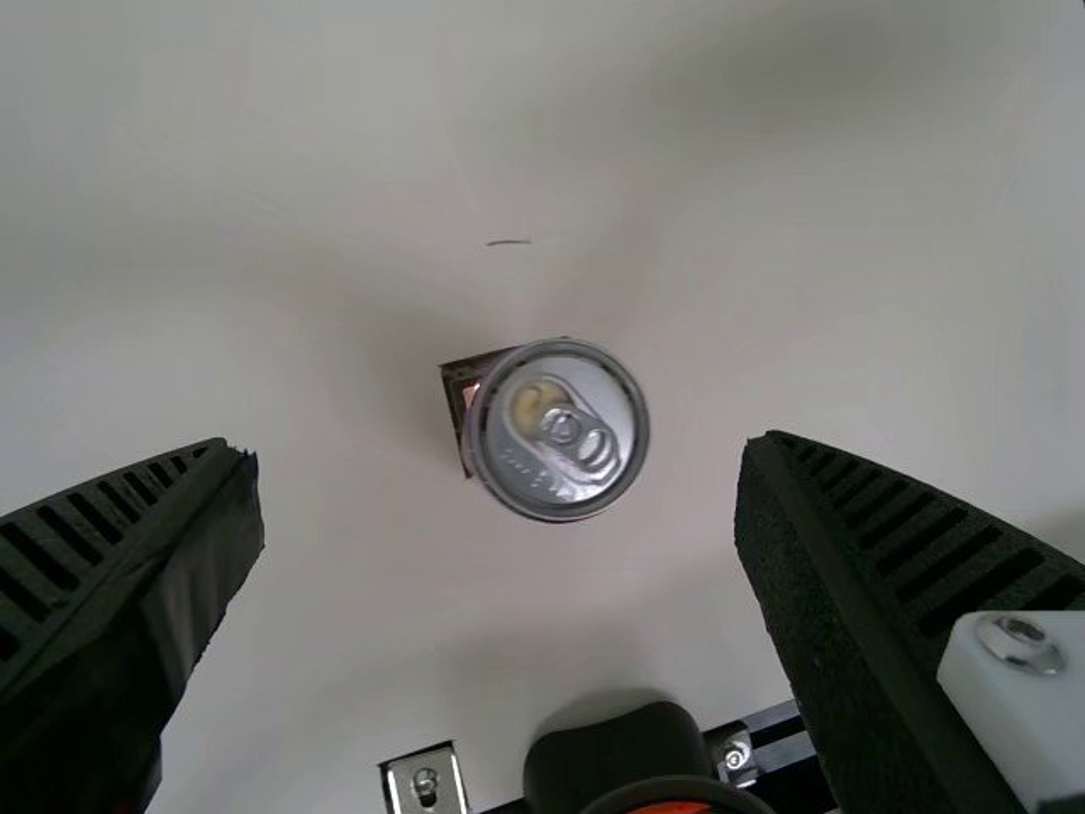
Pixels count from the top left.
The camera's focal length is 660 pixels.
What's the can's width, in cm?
Close to 5.4 cm.

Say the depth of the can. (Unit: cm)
The depth is 19.8 cm.

